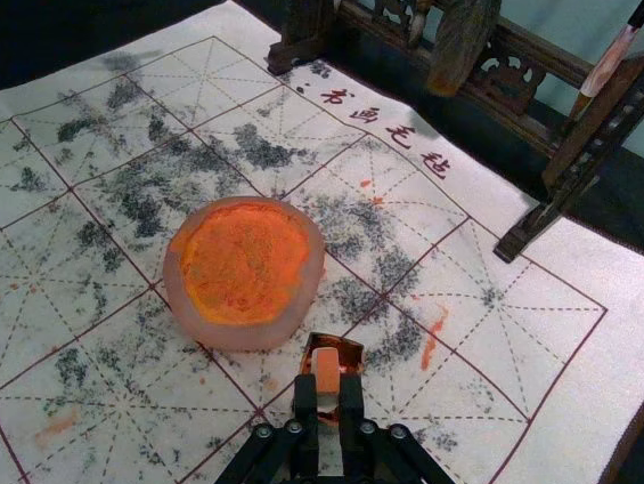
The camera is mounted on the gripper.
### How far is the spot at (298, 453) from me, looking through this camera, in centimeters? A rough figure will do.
About 13 cm

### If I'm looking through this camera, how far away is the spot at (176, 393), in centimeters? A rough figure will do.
About 23 cm

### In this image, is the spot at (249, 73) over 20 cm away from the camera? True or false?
True

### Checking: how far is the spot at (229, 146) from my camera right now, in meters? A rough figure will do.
About 0.34 m

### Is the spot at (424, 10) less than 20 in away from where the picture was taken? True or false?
True

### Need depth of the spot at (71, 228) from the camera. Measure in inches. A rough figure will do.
About 11 in

